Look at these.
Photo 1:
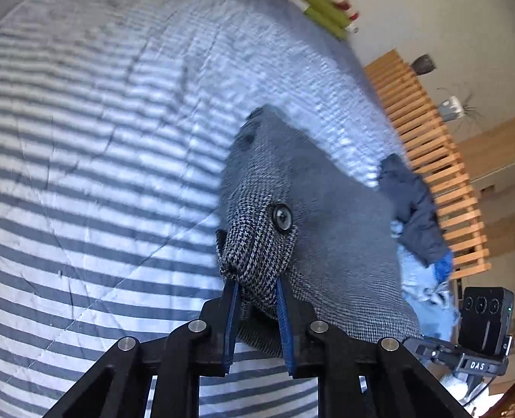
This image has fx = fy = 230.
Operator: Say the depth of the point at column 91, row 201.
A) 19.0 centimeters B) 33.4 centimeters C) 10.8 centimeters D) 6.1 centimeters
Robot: A
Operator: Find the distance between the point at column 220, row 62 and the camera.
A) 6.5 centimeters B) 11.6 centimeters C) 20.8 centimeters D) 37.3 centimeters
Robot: D
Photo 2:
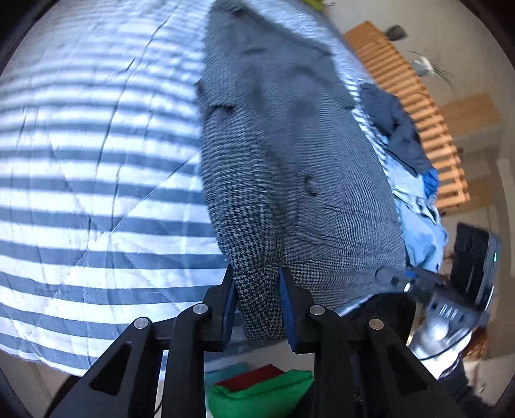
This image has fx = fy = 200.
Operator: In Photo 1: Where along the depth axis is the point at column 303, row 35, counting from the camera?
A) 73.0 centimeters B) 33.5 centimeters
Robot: A
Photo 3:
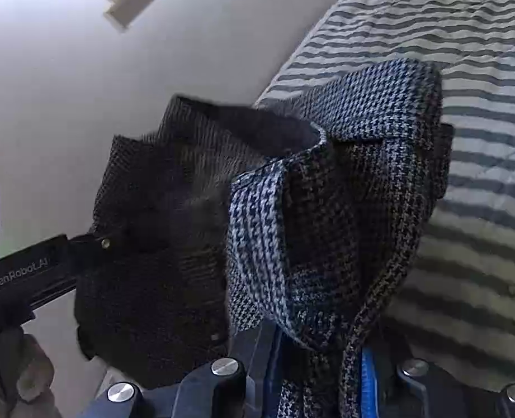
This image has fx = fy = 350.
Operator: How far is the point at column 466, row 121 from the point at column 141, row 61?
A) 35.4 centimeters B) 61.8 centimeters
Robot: A
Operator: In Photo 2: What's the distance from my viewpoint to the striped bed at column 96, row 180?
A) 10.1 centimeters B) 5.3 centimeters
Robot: A
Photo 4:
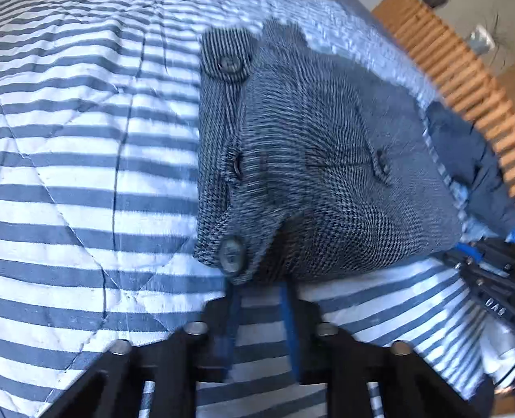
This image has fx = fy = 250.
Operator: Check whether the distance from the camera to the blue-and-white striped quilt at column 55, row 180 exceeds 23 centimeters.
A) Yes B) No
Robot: B
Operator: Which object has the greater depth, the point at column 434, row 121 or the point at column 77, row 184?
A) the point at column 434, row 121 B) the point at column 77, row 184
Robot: A
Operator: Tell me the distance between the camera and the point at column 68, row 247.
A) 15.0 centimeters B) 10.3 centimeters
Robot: B
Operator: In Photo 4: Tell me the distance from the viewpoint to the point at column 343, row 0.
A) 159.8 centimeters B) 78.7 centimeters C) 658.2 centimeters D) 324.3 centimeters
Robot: B
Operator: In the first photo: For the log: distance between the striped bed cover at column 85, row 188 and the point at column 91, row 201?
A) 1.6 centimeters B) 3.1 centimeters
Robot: A
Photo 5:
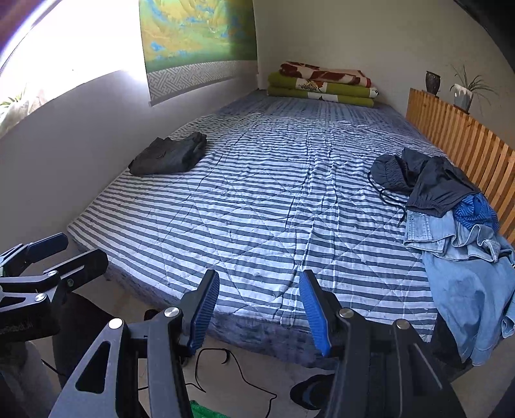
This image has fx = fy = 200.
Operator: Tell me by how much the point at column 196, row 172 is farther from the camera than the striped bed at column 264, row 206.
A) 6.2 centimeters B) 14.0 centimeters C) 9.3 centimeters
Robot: B
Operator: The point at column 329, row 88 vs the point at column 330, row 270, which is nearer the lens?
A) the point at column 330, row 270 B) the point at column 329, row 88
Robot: A
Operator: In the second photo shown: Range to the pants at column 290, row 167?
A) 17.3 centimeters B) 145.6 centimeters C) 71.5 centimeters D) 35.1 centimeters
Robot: A
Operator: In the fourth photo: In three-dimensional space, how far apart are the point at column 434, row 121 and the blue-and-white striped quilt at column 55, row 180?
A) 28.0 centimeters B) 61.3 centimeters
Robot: B
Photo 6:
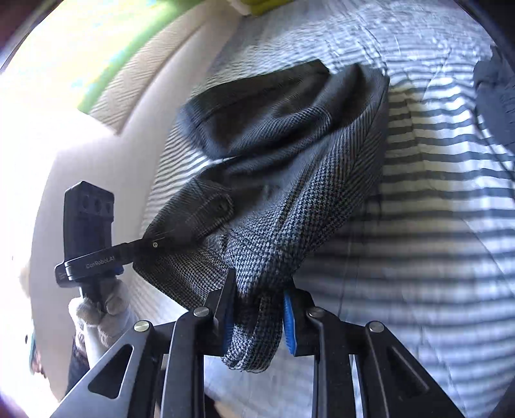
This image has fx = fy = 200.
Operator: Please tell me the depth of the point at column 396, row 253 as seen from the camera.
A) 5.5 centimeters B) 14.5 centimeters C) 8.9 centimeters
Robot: B
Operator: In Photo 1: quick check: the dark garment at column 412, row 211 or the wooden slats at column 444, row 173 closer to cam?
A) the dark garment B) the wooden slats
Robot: A
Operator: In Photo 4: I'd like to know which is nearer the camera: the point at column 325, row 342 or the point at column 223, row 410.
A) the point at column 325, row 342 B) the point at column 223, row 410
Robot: A
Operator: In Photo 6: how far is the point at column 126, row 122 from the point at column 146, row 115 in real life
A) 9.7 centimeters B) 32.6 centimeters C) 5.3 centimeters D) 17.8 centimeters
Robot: A
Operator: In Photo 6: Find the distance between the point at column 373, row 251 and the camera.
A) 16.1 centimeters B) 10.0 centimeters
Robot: A
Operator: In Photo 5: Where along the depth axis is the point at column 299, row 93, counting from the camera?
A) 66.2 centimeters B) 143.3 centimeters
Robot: B
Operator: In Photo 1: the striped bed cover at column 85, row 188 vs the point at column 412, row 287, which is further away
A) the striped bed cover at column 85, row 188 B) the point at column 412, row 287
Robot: B
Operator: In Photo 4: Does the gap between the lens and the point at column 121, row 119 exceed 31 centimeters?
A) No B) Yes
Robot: A
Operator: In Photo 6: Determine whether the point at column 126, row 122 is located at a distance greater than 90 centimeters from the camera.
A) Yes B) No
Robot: B
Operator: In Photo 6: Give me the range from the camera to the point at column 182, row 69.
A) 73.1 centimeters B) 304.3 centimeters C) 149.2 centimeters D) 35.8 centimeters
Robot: A
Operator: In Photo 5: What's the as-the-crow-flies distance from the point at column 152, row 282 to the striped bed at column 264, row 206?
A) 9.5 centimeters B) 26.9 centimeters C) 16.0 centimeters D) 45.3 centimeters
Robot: B
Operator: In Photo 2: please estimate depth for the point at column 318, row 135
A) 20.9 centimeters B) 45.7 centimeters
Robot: A
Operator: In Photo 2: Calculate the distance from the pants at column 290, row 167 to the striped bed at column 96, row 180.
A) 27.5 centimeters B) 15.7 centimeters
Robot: B
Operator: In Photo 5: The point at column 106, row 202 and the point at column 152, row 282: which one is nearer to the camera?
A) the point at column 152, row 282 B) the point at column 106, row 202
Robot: A
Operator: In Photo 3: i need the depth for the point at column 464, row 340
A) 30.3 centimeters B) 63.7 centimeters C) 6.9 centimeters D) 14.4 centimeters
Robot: D
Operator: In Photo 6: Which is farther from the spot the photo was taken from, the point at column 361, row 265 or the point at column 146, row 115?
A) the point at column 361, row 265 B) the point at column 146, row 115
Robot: B
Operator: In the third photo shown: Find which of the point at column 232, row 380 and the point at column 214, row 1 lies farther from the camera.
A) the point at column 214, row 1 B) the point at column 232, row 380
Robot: A
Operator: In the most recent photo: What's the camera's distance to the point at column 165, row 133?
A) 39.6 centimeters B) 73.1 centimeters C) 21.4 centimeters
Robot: B
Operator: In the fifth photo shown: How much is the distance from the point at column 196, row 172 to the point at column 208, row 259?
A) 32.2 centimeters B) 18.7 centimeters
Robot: A
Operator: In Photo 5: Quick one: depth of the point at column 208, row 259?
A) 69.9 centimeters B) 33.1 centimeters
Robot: B
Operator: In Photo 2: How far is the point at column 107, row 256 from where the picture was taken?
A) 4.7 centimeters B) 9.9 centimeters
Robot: B
